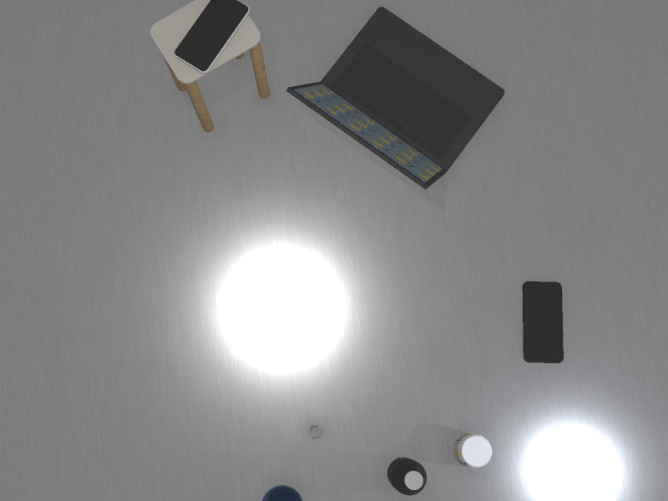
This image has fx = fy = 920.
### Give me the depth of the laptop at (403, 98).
It's about 6.1 ft away.

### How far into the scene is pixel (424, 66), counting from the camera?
It's about 6.1 ft away.

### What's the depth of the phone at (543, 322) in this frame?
Roughly 5.8 ft.

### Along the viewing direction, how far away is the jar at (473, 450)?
5.4 ft from the camera.

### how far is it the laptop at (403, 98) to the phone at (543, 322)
Approximately 1.7 ft.

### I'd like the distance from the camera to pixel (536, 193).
Close to 6.0 ft.

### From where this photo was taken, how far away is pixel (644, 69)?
Its depth is about 6.1 ft.

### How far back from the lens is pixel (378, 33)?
Roughly 6.2 ft from the viewpoint.

